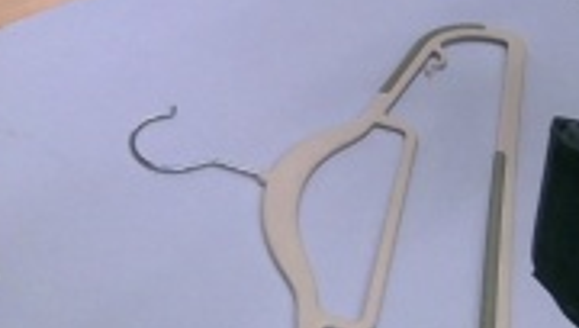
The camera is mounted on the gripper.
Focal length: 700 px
The camera is separated from the spot at pixel (172,94) by 42 centimeters.
In camera coordinates, the spot at pixel (123,133) has a depth of 39 centimeters.
With the spot at pixel (82,316) set to zero depth, the spot at pixel (307,172) sits at 8 centimeters.
Relative to the camera, the spot at pixel (220,271) sits at a depth of 33 centimeters.
The distance separating the spot at pixel (33,326) and the spot at pixel (172,94) is roughly 17 centimeters.
Of the spot at pixel (210,252) and the spot at pixel (33,326), the camera is closer to the spot at pixel (33,326).
The real-world distance between the spot at pixel (82,316) and the spot at pixel (123,133) is approximately 12 centimeters.
